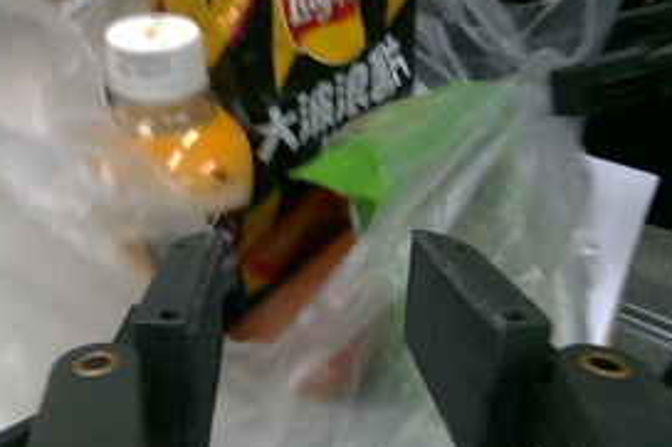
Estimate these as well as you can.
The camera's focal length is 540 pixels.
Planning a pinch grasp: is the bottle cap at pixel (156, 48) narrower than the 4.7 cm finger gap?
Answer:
Yep
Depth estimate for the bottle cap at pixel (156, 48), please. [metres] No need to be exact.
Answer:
Roughly 0.16 m from the viewpoint.
